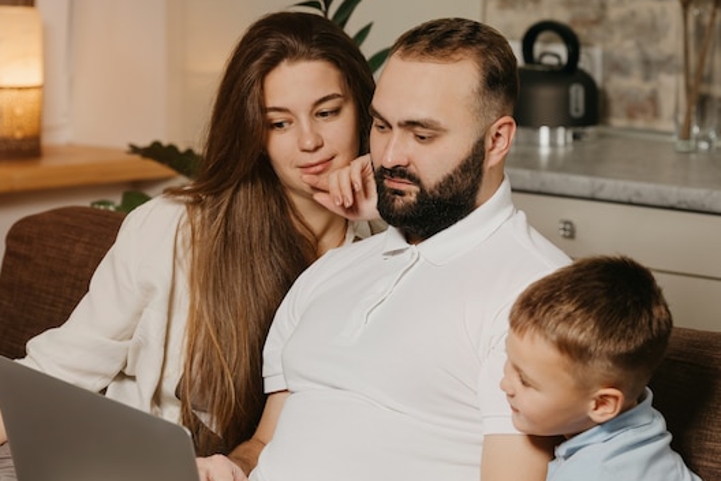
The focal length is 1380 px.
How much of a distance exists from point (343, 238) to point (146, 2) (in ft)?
7.04

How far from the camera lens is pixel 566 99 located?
3623 millimetres

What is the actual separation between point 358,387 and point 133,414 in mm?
339

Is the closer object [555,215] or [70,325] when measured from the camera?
[70,325]

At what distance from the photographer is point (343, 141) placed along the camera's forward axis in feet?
7.09

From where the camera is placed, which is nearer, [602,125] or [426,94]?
[426,94]

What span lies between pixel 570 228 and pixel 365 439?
154cm

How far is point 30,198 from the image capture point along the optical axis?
390 cm

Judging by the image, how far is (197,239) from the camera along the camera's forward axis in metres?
2.20

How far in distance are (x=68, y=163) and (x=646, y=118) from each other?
1.61m

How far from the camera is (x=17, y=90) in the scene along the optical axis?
12.6ft

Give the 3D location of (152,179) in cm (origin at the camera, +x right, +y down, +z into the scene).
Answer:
(-63, -18, 414)

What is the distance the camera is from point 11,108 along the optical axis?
12.6ft

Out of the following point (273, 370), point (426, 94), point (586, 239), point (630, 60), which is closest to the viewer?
point (426, 94)

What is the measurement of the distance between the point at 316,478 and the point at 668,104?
7.45 ft

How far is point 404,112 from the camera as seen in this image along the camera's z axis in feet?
5.72

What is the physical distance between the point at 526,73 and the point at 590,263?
2201mm

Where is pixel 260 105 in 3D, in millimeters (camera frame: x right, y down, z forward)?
(-157, -210, 2149)

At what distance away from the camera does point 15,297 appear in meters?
2.70

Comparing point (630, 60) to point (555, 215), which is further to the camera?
point (630, 60)

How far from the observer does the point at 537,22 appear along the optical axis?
384cm

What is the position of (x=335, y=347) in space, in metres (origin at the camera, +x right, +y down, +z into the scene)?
(-0.03, 0.14, 1.82)

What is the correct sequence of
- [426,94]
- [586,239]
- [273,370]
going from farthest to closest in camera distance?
[586,239]
[273,370]
[426,94]
